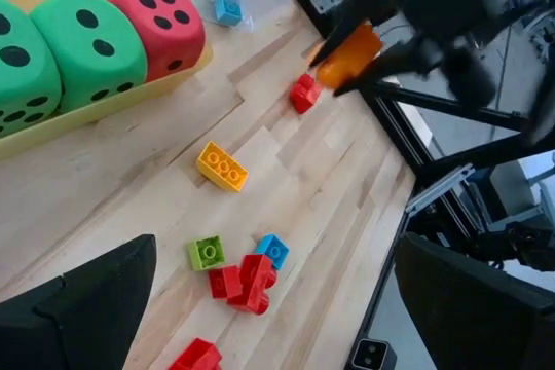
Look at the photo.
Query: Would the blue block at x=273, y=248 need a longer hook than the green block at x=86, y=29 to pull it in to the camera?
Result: yes
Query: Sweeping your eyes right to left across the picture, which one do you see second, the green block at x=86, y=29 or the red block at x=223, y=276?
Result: the green block
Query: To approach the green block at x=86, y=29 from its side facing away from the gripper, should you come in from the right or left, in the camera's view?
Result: left
